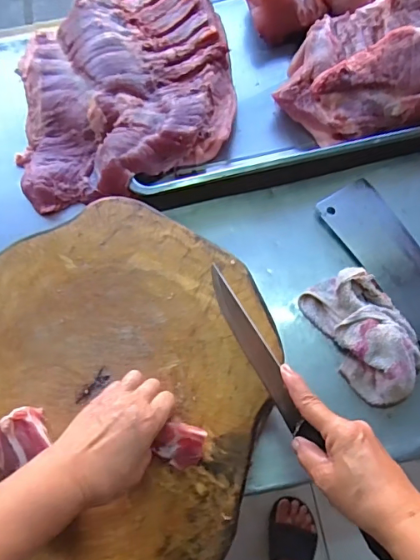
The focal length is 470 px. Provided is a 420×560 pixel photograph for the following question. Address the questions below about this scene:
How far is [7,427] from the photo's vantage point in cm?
46.5

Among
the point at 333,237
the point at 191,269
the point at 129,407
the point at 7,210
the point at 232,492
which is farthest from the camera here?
the point at 7,210

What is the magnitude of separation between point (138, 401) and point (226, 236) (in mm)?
287

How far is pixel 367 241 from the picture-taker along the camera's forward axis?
24.90 inches

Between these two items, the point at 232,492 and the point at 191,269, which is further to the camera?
the point at 191,269

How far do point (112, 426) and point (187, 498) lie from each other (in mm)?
126

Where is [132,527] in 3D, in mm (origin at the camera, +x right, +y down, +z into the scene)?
(-78, 249, 478)

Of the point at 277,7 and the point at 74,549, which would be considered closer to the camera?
the point at 74,549

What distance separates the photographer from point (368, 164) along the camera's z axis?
2.187ft

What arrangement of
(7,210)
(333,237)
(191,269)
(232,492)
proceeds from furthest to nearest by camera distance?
(7,210)
(333,237)
(191,269)
(232,492)

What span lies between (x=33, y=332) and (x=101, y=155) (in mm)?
269

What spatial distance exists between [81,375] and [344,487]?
0.292 meters

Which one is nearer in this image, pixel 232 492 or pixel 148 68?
pixel 232 492

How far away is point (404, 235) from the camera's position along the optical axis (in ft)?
2.092

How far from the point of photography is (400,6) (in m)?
0.650

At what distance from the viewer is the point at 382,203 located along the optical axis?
2.135 feet

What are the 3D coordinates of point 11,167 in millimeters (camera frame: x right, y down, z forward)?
(-308, -175, 727)

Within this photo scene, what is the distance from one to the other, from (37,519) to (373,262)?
483 millimetres

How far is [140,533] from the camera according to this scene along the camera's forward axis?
472 millimetres

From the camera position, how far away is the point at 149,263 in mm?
551

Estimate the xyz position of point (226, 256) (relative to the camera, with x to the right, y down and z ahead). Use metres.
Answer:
(0.019, -0.028, 0.546)

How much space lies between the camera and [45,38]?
725 millimetres

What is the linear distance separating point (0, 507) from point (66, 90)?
22.38 inches
